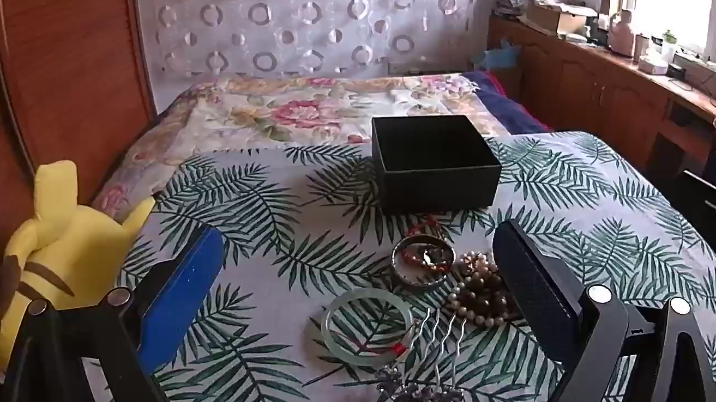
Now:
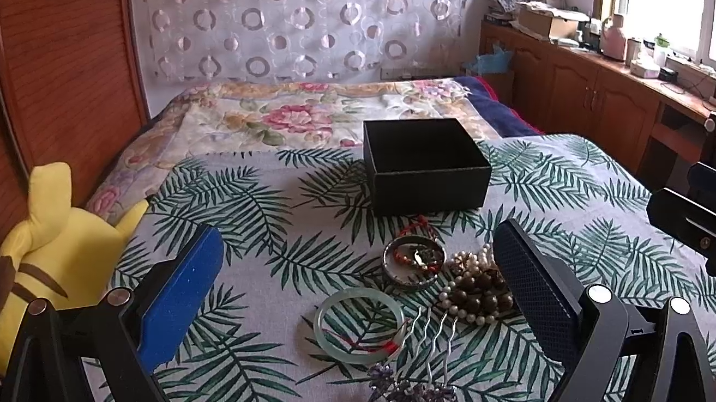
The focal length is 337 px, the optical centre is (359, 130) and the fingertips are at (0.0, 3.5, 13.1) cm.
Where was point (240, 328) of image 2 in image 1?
[247, 328]
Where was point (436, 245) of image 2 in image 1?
[445, 245]
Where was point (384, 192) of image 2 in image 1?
[393, 190]
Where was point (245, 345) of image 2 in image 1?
[252, 346]
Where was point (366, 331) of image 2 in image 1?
[375, 333]
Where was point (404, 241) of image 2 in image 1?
[413, 241]
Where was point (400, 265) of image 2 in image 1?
[409, 265]
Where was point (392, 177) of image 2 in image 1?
[401, 176]
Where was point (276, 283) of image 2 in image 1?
[284, 283]
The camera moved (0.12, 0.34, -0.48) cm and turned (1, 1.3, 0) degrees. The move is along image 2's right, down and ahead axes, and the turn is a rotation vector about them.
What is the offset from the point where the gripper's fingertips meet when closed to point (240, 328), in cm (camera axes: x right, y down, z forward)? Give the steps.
In image 1: (247, 328)
Lens distortion: too large to triangulate
Estimated depth ≈ 22.3 cm
Right of the camera ≈ -9.5 cm
Down from the camera ≈ 15.9 cm
From the fingertips = (right, down, depth) - fingertips = (-9.5, 15.9, 22.3) - (0.0, 3.5, 13.1) = (-9.5, 12.4, 9.2) cm
Is that point where the fingertips would close? no
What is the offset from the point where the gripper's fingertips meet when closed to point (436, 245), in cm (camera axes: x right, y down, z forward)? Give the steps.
In image 1: (445, 245)
Lens distortion: small
With the camera's turn undone = (445, 245) rotated by (-1, -1.3, 0) degrees = (437, 251)
Parallax in y = 251 - 245 = 6 px, too small to triangulate
Estimated depth ≈ 29.7 cm
Right of the camera ≈ 7.3 cm
Down from the camera ≈ 10.9 cm
From the fingertips = (right, down, depth) - fingertips = (7.3, 10.9, 29.7) - (0.0, 3.5, 13.1) = (7.3, 7.4, 16.6) cm
Is that point where the fingertips would close? no
